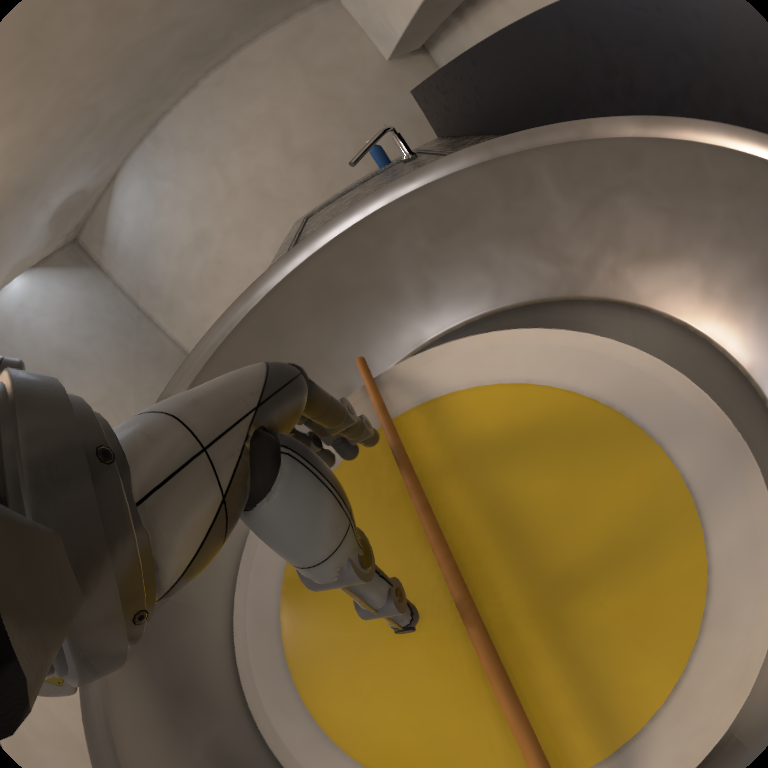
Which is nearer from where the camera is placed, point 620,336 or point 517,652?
point 517,652

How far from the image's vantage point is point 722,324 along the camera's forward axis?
16.2 cm

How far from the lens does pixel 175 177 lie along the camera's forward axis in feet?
6.797

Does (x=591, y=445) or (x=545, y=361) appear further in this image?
(x=545, y=361)

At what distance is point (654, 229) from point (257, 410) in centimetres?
36.6

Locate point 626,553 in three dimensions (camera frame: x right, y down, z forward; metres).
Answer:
(0.135, 0.094, 0.123)

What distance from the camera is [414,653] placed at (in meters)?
0.147

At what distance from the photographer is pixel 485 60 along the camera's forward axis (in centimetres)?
66.1

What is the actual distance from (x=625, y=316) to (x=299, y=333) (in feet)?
1.242

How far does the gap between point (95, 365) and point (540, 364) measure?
3.405 meters

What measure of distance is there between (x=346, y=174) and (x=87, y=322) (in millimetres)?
2891

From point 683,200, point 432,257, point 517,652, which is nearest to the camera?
point 517,652

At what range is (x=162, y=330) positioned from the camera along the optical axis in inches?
122.61

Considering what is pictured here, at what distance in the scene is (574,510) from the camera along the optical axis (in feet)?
0.514

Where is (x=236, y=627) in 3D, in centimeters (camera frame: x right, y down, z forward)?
(-12.8, 21.1, 19.8)

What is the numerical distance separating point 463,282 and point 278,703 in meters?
0.462

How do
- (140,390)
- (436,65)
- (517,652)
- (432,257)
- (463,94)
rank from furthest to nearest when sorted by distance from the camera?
(140,390) > (436,65) > (463,94) > (432,257) > (517,652)

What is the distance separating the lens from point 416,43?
1394 mm

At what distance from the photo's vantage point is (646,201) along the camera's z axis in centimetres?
20.6

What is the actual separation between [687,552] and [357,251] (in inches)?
17.86

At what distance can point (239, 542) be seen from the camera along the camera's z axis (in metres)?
0.276

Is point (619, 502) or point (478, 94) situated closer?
point (619, 502)

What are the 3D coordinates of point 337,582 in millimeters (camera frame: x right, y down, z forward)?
(-16, 68, 94)
